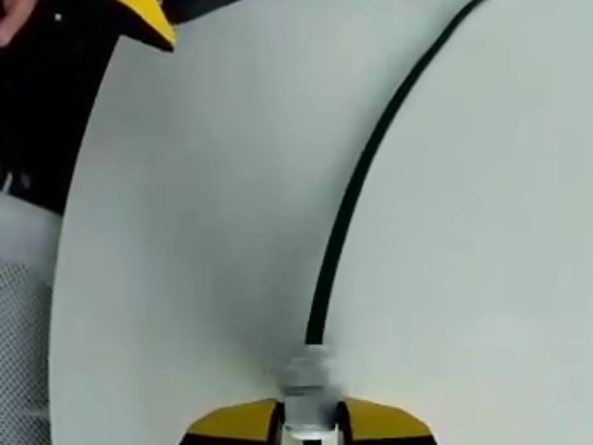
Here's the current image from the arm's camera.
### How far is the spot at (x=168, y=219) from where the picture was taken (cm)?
approximately 18.3 cm

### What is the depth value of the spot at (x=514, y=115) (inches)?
approximately 6.4 in

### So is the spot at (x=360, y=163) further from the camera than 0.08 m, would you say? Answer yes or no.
yes

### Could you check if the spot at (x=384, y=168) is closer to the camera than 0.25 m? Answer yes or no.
yes

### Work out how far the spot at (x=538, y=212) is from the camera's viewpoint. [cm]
approximately 13.5 cm

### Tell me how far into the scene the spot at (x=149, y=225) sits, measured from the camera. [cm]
approximately 18.4 cm

